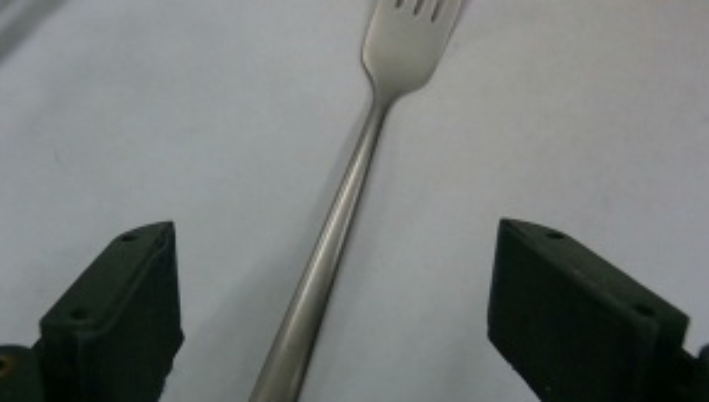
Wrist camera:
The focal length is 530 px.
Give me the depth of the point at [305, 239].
14.8 centimeters
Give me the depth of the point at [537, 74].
17.3 centimeters
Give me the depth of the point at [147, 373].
7.7 centimeters
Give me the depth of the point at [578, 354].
8.2 centimeters
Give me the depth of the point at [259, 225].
14.6 centimeters
